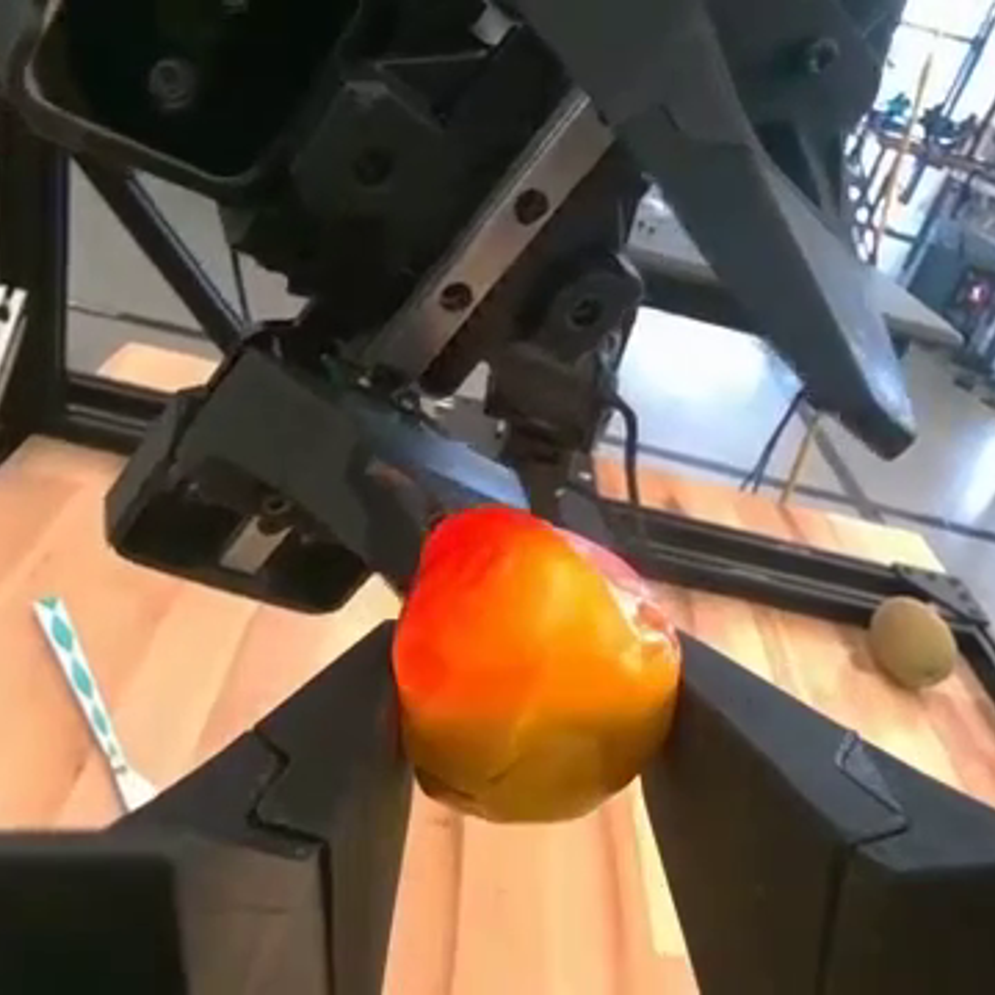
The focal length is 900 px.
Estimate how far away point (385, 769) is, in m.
0.08
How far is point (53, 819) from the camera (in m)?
0.40
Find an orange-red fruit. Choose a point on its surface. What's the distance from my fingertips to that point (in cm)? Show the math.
Where the fingertips would meet: pixel (544, 656), depth ≈ 10.9 cm
Orange-red fruit: pixel (537, 664), depth ≈ 8.4 cm
Ahead = object depth − fingertip depth = 8.4 − 10.9 = -2.5 cm
Right of the fingertips ≈ -0.3 cm
Down from the fingertips ≈ -0.3 cm
Total distance = √(ahead² + right² + down²) = √((-2.5)² + (-0.3)² + (-0.3)²) = 2.5 cm
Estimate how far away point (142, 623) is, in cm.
51.4
